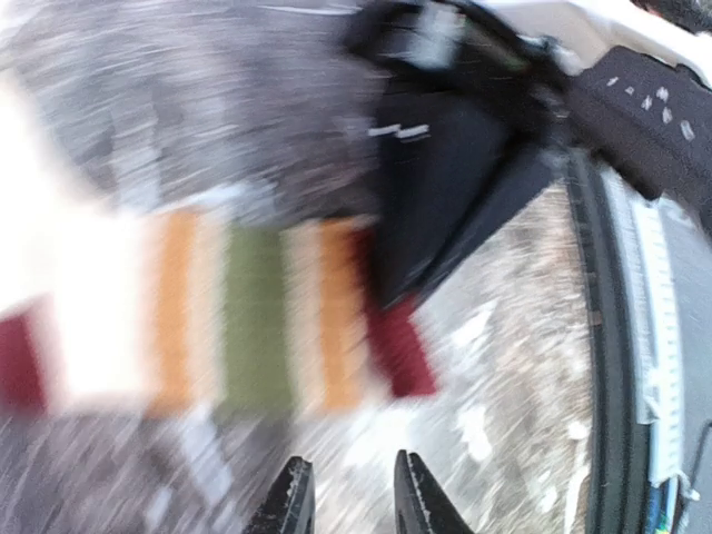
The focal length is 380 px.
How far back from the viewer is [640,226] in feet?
0.740

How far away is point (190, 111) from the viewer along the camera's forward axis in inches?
6.12

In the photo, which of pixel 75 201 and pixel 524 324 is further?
pixel 524 324

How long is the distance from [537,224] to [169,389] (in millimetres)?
199

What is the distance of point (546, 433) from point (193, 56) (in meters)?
0.265

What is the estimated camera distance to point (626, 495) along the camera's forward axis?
0.569 ft

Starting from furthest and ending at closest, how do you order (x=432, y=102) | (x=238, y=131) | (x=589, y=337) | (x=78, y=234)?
(x=589, y=337) > (x=238, y=131) > (x=78, y=234) > (x=432, y=102)

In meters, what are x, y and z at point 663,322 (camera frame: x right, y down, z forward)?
(0.232, 0.039, 0.212)

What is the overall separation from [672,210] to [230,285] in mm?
355

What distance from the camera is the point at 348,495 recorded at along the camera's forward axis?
5.33 inches

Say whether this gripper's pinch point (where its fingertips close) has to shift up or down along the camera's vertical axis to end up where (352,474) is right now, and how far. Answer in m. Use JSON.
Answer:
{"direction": "down", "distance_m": 0.028}

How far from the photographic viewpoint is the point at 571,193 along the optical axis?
21.2cm

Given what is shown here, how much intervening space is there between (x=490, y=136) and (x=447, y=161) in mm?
16

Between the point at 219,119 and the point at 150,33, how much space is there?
0.075 m

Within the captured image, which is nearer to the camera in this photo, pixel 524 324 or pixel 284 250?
pixel 284 250

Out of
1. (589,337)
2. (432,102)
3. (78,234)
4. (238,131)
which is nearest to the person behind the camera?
(432,102)

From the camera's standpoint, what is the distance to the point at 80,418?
0.114 metres

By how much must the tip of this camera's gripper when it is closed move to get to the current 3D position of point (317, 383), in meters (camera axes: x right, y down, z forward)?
(-0.014, -0.010, 0.051)

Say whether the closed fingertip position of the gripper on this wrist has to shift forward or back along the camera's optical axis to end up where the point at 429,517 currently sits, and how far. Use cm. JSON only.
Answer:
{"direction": "back", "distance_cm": 3.1}

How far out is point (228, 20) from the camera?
17.4 cm

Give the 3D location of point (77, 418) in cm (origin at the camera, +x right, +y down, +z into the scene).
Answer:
(-10.3, 5.8, 11.3)

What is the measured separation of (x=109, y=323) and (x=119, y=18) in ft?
0.555

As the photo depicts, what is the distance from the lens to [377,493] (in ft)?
0.454

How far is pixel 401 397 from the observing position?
5.40 inches

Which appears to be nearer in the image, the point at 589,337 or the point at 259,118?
the point at 259,118

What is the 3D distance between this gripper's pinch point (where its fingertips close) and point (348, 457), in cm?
5.2

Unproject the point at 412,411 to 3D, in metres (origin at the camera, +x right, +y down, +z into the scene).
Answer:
(0.027, 0.060, 0.151)
